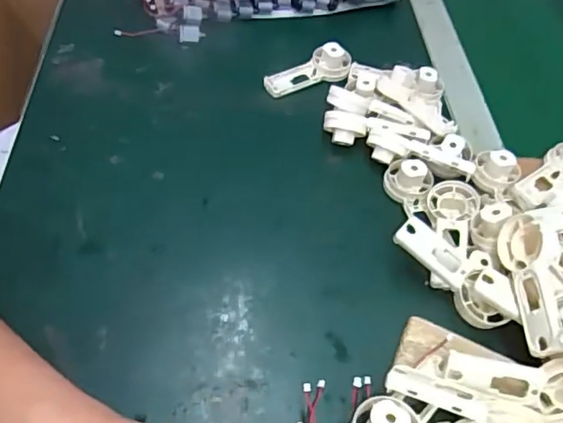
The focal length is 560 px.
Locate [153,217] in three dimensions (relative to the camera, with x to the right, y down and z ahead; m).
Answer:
(-0.100, 0.004, 0.431)

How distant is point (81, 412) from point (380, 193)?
30.1 cm

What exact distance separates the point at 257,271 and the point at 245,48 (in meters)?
0.272

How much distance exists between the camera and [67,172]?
1.481 feet

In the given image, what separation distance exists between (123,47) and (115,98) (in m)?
0.071

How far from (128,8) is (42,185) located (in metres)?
0.263

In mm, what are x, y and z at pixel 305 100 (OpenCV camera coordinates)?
(23, -108, 535)

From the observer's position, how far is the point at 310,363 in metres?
0.379

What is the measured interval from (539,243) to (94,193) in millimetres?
329

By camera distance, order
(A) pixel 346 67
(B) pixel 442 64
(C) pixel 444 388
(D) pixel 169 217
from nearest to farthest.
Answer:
1. (C) pixel 444 388
2. (D) pixel 169 217
3. (A) pixel 346 67
4. (B) pixel 442 64

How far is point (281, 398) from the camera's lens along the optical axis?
0.361 metres

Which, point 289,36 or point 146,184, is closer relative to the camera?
point 146,184

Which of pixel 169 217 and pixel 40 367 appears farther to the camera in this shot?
pixel 169 217

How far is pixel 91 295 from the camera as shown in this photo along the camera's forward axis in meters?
0.390

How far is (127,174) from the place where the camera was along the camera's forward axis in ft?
1.502

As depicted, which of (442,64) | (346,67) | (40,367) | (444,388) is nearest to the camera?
(40,367)

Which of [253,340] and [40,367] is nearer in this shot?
[40,367]

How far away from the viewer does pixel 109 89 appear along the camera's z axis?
0.517 meters

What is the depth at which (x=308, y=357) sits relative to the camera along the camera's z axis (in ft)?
1.249

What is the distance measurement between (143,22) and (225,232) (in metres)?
0.271

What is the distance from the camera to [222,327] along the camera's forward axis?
387 mm

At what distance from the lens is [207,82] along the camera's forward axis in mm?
534

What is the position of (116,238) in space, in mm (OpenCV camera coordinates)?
(-123, 20, 414)
